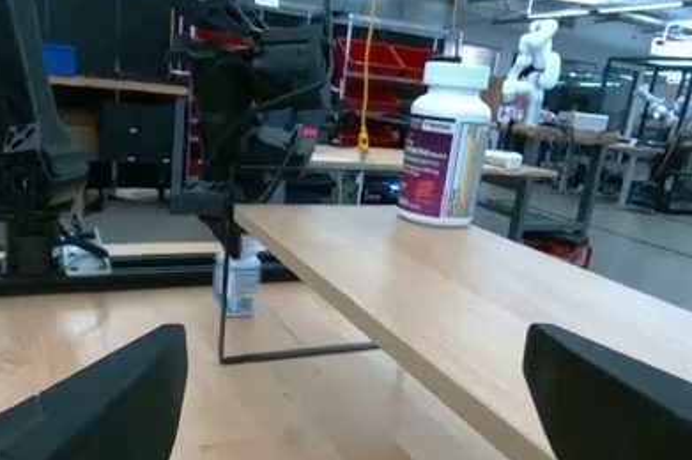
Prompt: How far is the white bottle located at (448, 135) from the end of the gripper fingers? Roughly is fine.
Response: 38 cm.

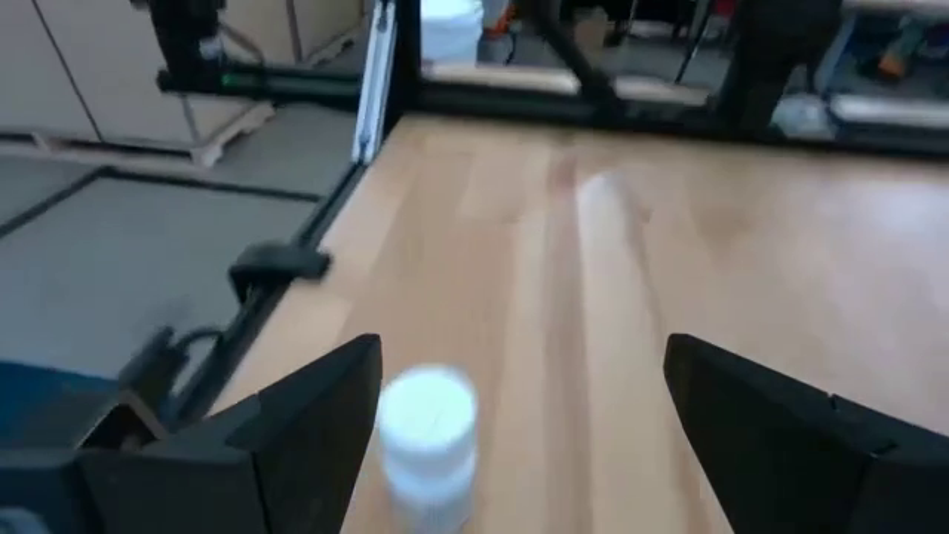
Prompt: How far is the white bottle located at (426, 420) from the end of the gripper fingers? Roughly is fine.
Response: 6 cm.

